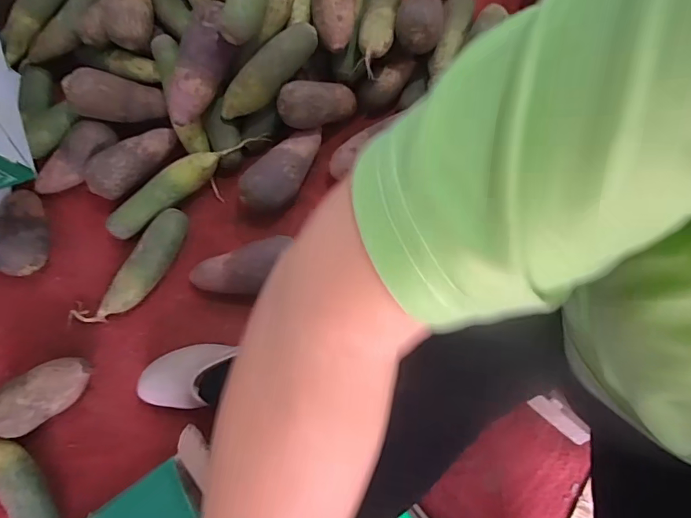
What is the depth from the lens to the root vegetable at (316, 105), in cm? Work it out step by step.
Edges: (276, 105), (356, 105)
True size across the line of sight ~ 13.2 cm
Size in the image = 356 - 276 = 80 px
Focal length ~ 460 px
Distance = focal length * true size / size in the image = 460 * 13.2 / 80 = 75.9 cm
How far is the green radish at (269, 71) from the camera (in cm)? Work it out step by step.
Edges: (310, 24), (225, 119)
True size across the line of sight ~ 19.9 cm
Size in the image = sqrt((310 - 225)**2 + (119 - 24)**2) = 127 px
Distance = focal length * true size / size in the image = 460 * 19.9 / 127 = 72.1 cm
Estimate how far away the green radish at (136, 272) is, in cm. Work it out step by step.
Edges: (185, 214), (85, 323)
True size across the line of sight ~ 23.4 cm
Size in the image = sqrt((185 - 85)**2 + (323 - 214)**2) = 148 px
Distance = focal length * true size / size in the image = 460 * 23.4 / 148 = 72.7 cm
